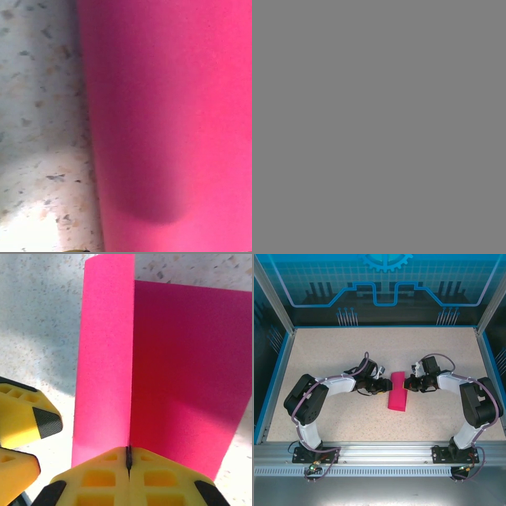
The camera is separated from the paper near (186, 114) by 4.1 inches.
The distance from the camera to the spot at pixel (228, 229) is 5.0 inches.
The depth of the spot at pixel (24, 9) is 4.2 inches.
